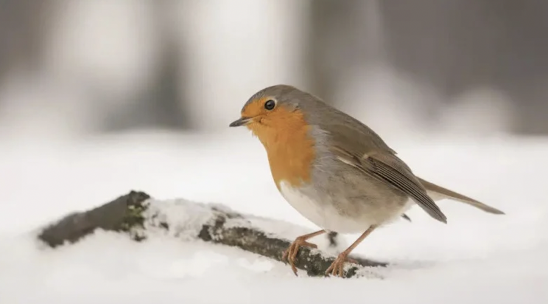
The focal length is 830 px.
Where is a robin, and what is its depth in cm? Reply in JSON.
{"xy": [337, 169], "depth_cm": 36.4}
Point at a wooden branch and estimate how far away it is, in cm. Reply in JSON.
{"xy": [193, 227], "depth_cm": 38.9}
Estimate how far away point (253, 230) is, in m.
0.38
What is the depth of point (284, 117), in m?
0.38
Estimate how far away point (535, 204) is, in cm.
42.9
